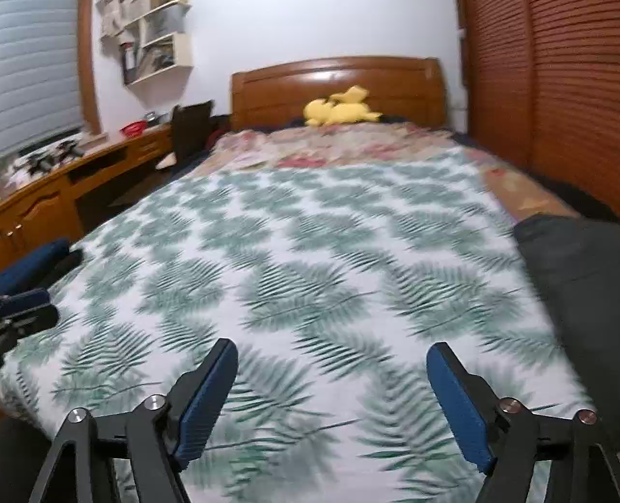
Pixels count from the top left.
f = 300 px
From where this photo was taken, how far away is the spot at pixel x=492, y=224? Close to 0.493 meters.
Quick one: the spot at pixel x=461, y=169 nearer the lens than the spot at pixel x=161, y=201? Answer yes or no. Yes
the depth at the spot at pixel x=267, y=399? Depth: 0.241 meters.
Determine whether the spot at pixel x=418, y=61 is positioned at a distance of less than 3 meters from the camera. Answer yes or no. Yes
